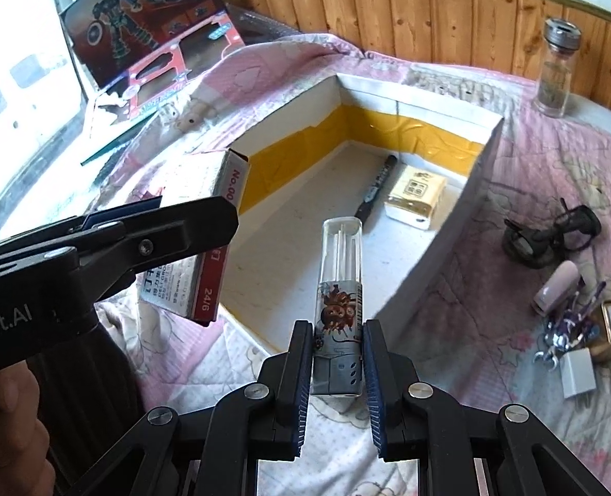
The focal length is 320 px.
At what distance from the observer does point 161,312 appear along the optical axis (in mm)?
336

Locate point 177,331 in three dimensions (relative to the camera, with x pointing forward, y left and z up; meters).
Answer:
(0.318, 0.141, -0.090)

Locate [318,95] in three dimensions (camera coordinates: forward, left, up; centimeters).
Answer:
(34.7, -1.3, 18.1)

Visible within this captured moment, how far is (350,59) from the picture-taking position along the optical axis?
2.070ft

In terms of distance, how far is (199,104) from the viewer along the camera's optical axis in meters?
0.564

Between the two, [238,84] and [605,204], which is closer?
[605,204]

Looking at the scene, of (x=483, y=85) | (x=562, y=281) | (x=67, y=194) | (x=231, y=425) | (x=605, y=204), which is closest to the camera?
(x=231, y=425)

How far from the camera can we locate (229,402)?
2.85 inches

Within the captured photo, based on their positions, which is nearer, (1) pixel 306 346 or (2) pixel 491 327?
(1) pixel 306 346

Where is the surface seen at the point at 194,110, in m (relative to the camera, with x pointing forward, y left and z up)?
(0.567, 0.227, 0.272)

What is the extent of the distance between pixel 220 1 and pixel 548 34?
75.0 centimetres

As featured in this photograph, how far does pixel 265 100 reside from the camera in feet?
1.914

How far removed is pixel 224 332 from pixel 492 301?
26.3 centimetres

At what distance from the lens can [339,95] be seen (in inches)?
14.59

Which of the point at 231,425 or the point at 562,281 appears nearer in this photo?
the point at 231,425

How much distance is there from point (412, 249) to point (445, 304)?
0.225ft

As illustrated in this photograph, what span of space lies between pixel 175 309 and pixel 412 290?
150 millimetres

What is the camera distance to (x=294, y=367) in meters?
0.087

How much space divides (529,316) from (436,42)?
0.558 meters

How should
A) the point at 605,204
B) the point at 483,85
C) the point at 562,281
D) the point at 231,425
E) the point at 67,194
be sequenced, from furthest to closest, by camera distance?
1. the point at 67,194
2. the point at 483,85
3. the point at 605,204
4. the point at 562,281
5. the point at 231,425

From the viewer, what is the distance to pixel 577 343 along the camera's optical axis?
19.1 cm

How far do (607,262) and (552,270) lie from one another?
0.086m

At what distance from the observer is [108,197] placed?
0.521 m
